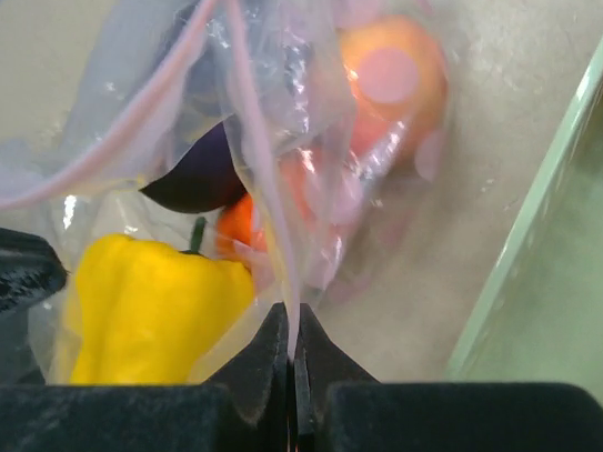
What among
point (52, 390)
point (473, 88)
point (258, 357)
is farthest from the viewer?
point (473, 88)

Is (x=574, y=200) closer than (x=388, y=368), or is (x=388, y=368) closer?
(x=574, y=200)

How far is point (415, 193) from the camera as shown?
10.77 inches

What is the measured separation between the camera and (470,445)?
0.031 metres

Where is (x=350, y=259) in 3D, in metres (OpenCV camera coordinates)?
(0.028, 0.020, 0.283)

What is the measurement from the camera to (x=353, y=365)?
93mm

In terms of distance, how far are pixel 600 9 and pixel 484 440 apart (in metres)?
0.287

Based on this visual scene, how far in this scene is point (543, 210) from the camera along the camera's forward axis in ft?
0.672

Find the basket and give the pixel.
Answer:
(552, 216)

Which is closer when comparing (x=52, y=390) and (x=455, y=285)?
(x=52, y=390)

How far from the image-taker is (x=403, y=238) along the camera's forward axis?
10.81 inches

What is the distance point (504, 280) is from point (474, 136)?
0.114 meters

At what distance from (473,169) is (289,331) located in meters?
0.186

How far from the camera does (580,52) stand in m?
0.249

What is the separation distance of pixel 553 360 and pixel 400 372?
0.255 ft

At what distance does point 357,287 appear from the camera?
0.282m

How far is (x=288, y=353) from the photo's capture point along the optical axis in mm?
102

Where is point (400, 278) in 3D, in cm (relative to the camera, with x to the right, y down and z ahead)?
(5.6, 3.0, 27.3)
